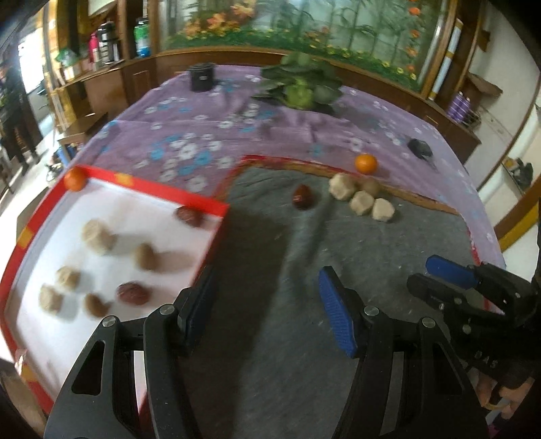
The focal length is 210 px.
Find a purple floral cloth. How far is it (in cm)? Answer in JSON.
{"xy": [203, 141], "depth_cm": 27.4}
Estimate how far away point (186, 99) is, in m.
0.365
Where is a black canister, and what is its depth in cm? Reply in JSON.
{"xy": [202, 76], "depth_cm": 36.4}
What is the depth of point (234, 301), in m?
0.154
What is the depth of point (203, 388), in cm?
10.9
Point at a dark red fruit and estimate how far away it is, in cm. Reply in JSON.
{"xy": [302, 198], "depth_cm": 20.7}
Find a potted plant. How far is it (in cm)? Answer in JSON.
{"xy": [301, 84], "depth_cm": 31.7}
